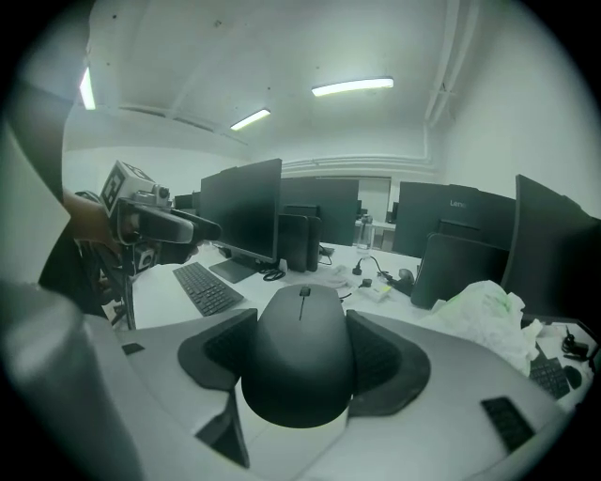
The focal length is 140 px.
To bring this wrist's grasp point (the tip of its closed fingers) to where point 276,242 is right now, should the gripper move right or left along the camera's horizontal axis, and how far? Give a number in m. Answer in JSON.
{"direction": "left", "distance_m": 0.070}

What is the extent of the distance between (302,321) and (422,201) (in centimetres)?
67.0

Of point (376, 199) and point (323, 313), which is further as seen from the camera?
point (376, 199)

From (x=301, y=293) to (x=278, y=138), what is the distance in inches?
176.48

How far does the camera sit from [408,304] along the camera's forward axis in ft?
1.307

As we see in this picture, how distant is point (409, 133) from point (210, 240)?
11.529ft

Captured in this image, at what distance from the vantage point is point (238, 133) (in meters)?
3.557

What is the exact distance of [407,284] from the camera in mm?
484

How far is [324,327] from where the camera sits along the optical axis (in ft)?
0.247

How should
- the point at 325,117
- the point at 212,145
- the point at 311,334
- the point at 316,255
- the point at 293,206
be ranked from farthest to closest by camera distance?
1. the point at 212,145
2. the point at 325,117
3. the point at 293,206
4. the point at 316,255
5. the point at 311,334

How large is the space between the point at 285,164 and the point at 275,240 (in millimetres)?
3637

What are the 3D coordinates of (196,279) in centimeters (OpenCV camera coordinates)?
(-41.1, 15.0, 47.4)

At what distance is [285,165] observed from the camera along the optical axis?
3479 millimetres

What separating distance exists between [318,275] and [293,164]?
3492 mm

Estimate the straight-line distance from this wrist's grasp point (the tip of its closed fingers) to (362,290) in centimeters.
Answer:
44.0

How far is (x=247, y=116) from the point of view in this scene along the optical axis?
7.660 feet

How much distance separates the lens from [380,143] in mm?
2311

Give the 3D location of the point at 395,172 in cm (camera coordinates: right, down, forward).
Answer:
(204.5, -149.7, 255.3)

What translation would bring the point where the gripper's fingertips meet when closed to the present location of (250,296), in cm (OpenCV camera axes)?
(-16.6, 13.4, 34.2)

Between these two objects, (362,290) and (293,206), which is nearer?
(362,290)

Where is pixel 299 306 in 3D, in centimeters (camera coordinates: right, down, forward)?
(-0.2, 4.6, 9.5)

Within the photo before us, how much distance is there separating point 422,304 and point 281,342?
520 mm

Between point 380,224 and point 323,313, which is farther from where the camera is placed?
point 380,224

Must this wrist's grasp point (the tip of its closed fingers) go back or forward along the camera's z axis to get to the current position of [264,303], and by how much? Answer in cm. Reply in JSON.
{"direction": "forward", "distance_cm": 31.2}

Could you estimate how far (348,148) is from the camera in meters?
2.681

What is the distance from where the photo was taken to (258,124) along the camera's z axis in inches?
127.00

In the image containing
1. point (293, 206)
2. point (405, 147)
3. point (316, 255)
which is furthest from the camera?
point (405, 147)
